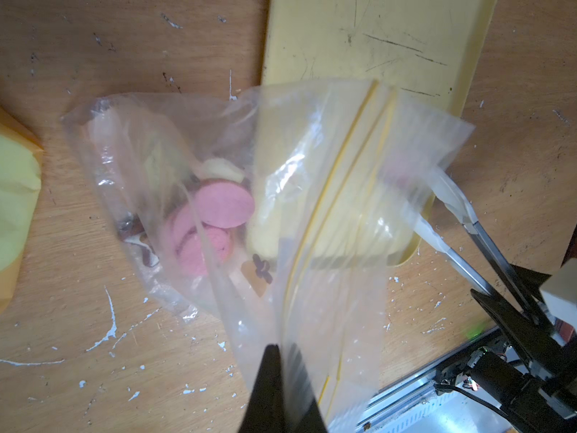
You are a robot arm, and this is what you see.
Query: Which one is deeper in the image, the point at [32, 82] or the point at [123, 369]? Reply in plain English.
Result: The point at [123, 369] is more distant.
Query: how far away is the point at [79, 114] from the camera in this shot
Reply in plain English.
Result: Close to 14.9 centimeters.
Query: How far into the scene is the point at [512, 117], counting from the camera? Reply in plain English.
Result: Estimated at 33.6 centimeters.
